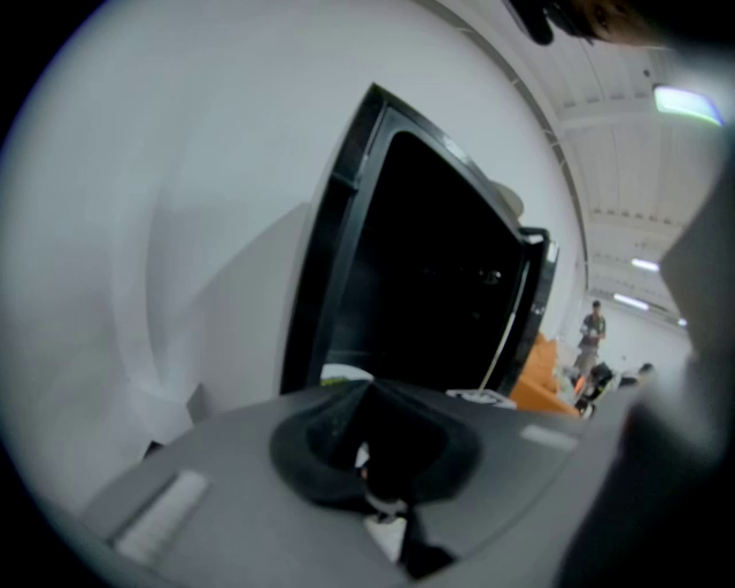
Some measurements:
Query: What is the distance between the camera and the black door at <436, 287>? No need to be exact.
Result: Around 0.42 metres.
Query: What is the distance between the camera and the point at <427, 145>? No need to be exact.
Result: Around 0.13 metres.
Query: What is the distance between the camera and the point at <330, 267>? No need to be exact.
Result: Around 0.12 metres.
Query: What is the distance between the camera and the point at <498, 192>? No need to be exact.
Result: Around 0.19 metres.
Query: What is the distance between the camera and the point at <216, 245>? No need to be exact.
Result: Around 0.34 metres.
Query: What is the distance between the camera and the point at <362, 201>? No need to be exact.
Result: Around 0.12 metres.
